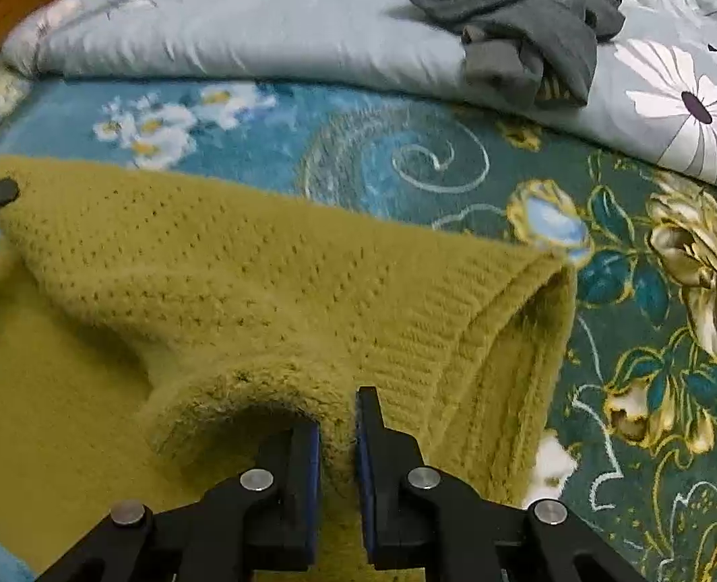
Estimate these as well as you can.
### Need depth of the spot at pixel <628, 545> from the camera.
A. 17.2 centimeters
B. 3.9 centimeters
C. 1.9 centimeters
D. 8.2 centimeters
A

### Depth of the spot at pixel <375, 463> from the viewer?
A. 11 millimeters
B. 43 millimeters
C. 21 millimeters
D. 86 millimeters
D

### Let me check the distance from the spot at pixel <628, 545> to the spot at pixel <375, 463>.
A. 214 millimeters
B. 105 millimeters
A

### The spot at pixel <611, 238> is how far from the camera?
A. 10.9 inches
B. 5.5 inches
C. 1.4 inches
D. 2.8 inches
A

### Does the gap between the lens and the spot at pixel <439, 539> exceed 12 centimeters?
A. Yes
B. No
B

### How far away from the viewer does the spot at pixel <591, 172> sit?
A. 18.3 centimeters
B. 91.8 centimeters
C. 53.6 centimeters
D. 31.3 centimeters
D

